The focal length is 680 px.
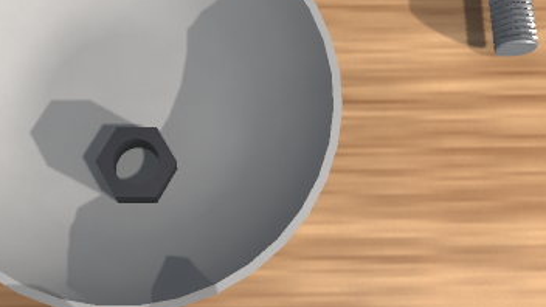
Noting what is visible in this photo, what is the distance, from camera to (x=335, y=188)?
26.8cm

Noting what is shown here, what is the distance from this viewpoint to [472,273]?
0.876 ft

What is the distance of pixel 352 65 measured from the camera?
28.1 cm

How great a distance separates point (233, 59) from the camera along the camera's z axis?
26.9 cm

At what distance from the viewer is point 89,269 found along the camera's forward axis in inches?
9.14

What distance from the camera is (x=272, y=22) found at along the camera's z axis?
0.261 meters

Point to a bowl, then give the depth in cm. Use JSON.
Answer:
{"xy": [106, 59], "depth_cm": 26.4}

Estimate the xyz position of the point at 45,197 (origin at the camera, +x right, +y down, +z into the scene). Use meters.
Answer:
(-0.085, 0.017, 0.247)

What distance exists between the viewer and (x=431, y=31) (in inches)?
11.38

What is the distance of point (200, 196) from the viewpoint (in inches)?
10.07

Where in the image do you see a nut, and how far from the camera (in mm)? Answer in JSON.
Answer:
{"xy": [135, 141], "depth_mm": 248}

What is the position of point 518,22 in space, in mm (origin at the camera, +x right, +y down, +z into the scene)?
(93, -50, 273)
